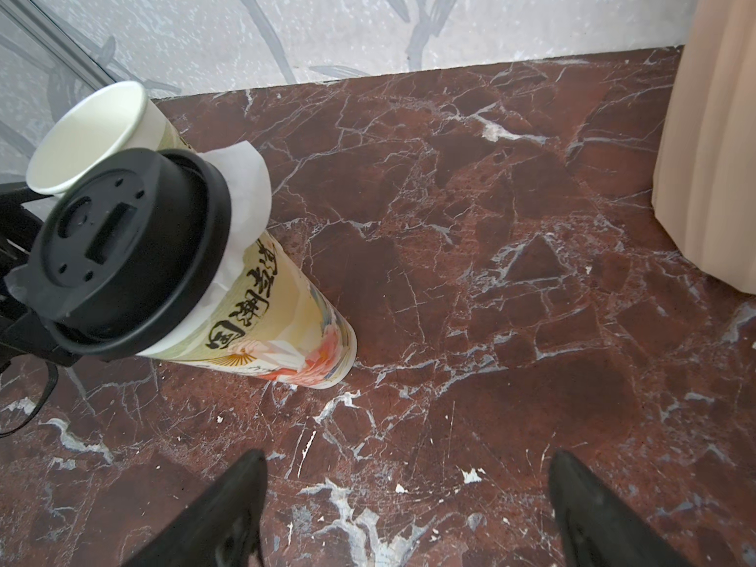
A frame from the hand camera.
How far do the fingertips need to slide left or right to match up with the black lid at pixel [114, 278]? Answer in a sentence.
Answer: Taken left-right from the claw, the black lid at pixel [114, 278] is located 10.1 cm to the left.
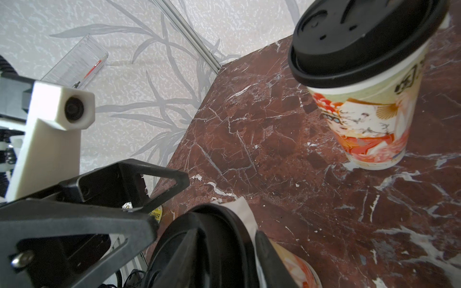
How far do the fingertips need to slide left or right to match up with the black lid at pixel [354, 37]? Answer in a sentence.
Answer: Taken left-right from the claw, the black lid at pixel [354, 37] is located 7.5 cm to the right.
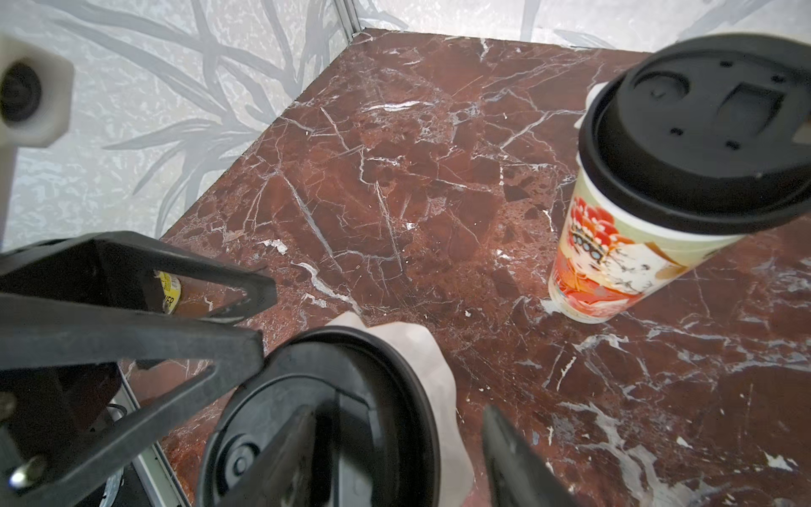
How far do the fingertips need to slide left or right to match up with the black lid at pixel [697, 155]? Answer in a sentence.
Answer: Taken left-right from the claw, the black lid at pixel [697, 155] is located 11.2 cm to the right.
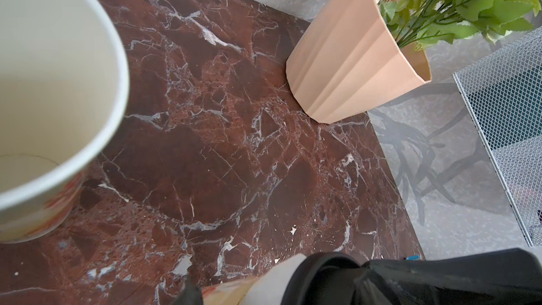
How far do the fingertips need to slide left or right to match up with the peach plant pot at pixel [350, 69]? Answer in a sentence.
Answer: Taken left-right from the claw, the peach plant pot at pixel [350, 69] is located 10.6 cm to the right.
